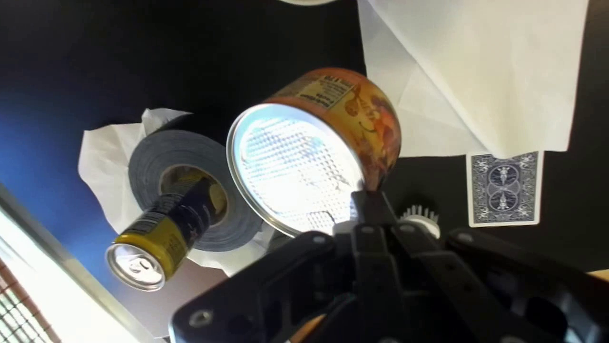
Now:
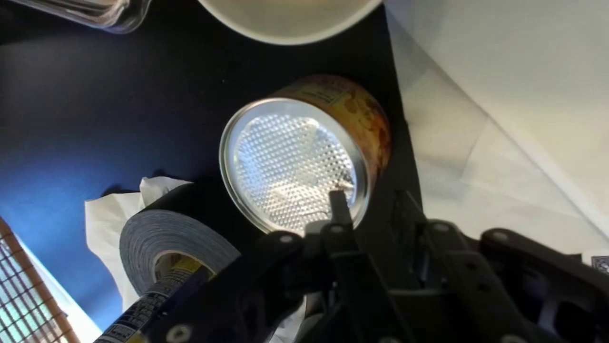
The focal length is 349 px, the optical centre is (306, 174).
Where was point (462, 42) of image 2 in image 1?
[402, 11]
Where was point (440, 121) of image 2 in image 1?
[386, 65]
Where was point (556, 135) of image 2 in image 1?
[454, 76]
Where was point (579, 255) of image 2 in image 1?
[464, 156]
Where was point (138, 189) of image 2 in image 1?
[139, 120]
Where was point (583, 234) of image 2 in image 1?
[466, 140]
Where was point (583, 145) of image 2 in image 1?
[468, 82]
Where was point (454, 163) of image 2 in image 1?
[393, 94]
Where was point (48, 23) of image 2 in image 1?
out of view
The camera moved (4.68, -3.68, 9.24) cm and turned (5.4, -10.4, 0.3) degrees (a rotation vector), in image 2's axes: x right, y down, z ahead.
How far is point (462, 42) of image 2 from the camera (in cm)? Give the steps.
Match in image 1: (402, 11)
Lens distortion: small
Corrected for the turn = (402, 11) rotated by (-5.4, 10.4, -0.3) degrees = (468, 39)
Shift in x = 468 - 462 = 6 px, too small to triangulate
Estimated depth: about 17.9 cm
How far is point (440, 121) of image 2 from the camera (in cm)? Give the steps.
Match in image 1: (386, 65)
Lens distortion: small
Corrected for the turn = (386, 65) rotated by (-5.4, 10.4, -0.3) degrees = (453, 94)
Shift in y = 94 - 121 = -27 px
Pixels from centre = 94 - 174 = -80 px
Depth = (focal length * move down - pixels from centre * move ahead) / shift = (349 * (-3.68) - (-80) * 9.24) / (-27) = (-1284.32 - (-739.2)) / (-27) = -545.12 / (-27) = 20.2 cm
